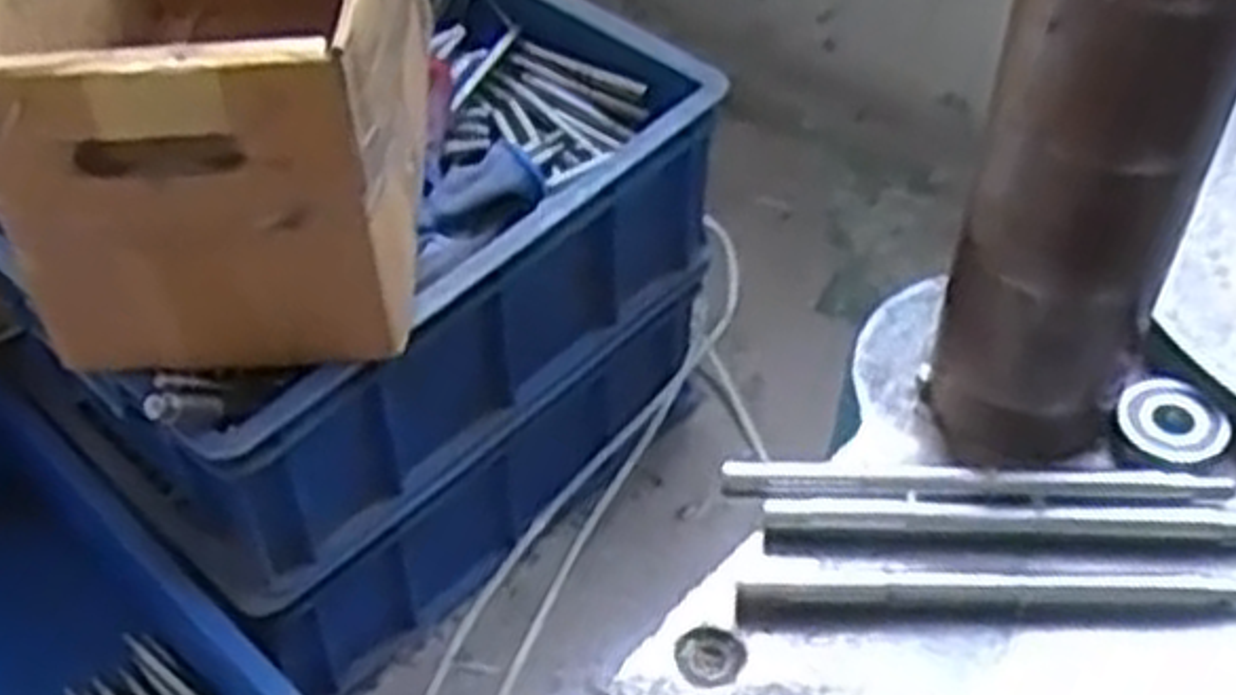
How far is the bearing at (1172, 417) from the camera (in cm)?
50.0
